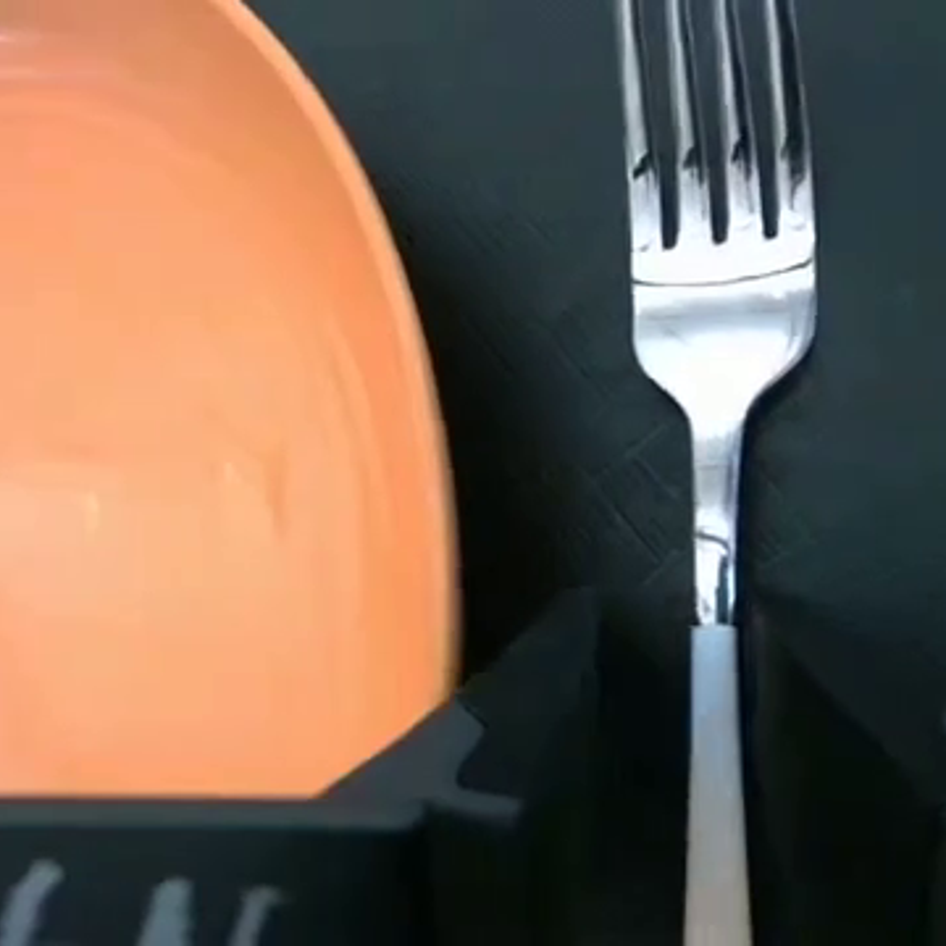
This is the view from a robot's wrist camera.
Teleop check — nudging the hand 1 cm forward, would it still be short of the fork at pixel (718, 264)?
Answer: Yes
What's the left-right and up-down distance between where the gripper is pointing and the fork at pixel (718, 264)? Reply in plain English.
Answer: To line the gripper up with the fork at pixel (718, 264), it should move 0.8 cm right and 4.2 cm up.
